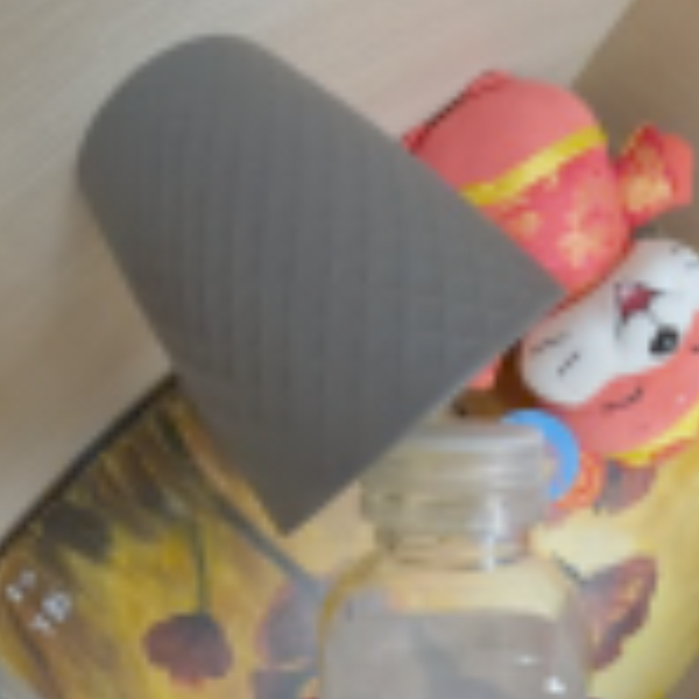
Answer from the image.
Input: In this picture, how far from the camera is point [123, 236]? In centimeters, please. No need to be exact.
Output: Estimated at 13 centimeters.
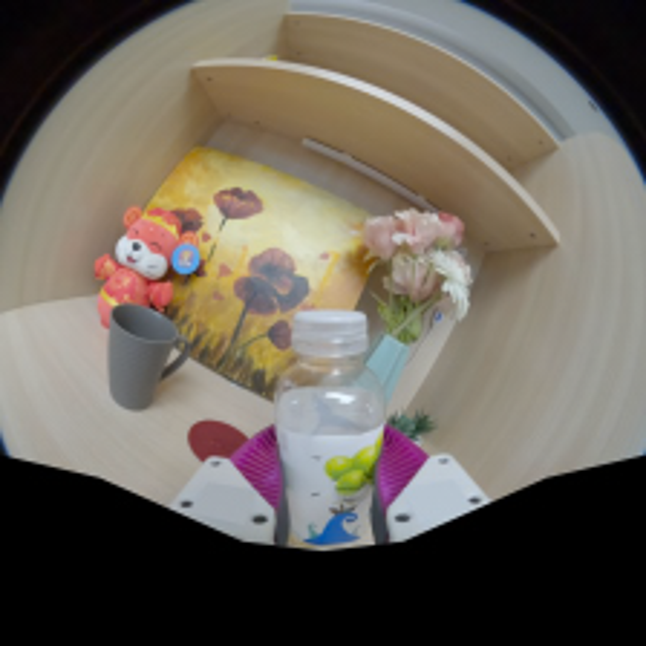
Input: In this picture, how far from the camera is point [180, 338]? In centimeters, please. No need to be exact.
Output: Estimated at 27 centimeters.
